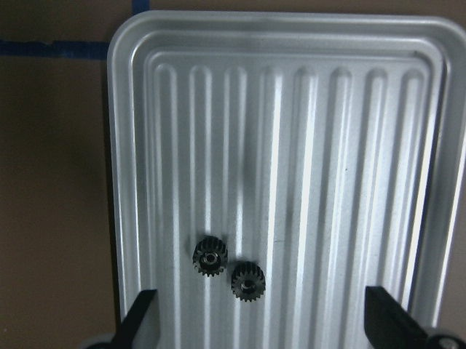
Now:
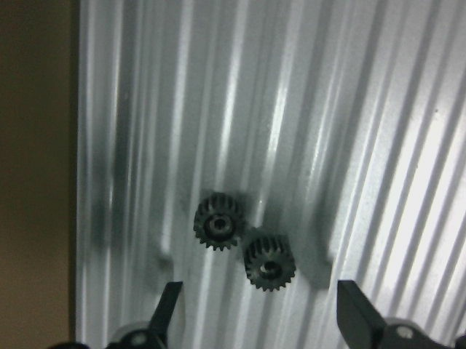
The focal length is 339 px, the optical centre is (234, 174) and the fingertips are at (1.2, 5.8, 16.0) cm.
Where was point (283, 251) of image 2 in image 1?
[254, 272]
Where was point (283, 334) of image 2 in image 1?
[268, 332]
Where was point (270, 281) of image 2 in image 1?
[249, 294]
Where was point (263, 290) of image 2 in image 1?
[245, 301]
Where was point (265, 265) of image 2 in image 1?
[244, 283]
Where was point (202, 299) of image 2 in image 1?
[206, 312]
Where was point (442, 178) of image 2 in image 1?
[360, 213]
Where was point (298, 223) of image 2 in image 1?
[265, 252]
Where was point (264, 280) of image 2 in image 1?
[244, 294]
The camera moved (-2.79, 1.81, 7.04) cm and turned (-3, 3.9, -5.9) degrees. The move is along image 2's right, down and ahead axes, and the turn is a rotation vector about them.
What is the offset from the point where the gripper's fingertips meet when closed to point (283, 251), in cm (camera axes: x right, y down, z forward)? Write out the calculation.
Match in image 1: (254, 272)
Lens distortion: small
Corrected for the turn = (254, 272) rotated by (3, -3.9, 5.9) degrees = (222, 253)
Shift in x = 222 - 283 = -61 px
Pixels from centre = 222 - 234 = -12 px
Depth = (focal length × move right - pixels from centre × move ahead) / shift = (339 × (-2.79) - (-12) × 7.04) / (-61) = (-945.81 - (-84.48)) / (-61) = -861.33 / (-61) = 14.1 cm
Right of the camera = (x - centre x) × depth / focal length = (283 - 234) × 14.1 / 339 = 2.0 cm
Down from the camera = (y - centre y) × depth / focal length = (251 - 174) × 14.1 / 339 = 3.2 cm
From the fingertips = (right, down, depth) - fingertips = (2.0, 3.2, 14.1) - (1.2, 5.8, 16.0) = (0.8, -2.6, -1.9) cm
Would closing now pinch that exact spot? no
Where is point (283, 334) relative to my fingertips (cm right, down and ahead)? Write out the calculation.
Match in image 1: (268, 332)
Lens distortion: small
Corrected for the turn = (268, 332) rotated by (3, -3.9, 5.9) degrees = (229, 312)
Shift in x = 229 - 283 = -54 px
Pixels from centre = 229 - 234 = -5 px
Depth = (focal length × move right - pixels from centre × move ahead) / shift = (339 × (-2.79) - (-5) × 7.04) / (-54) = (-945.81 - (-35.2)) / (-54) = -910.61 / (-54) = 16.9 cm
Right of the camera = (x - centre x) × depth / focal length = (283 - 234) × 16.9 / 339 = 2.4 cm
Down from the camera = (y - centre y) × depth / focal length = (334 - 174) × 16.9 / 339 = 8.0 cm
From the fingertips = (right, down, depth) - fingertips = (2.4, 8.0, 16.9) - (1.2, 5.8, 16.0) = (1.2, 2.2, 0.9) cm
Would closing now pinch that exact spot? no
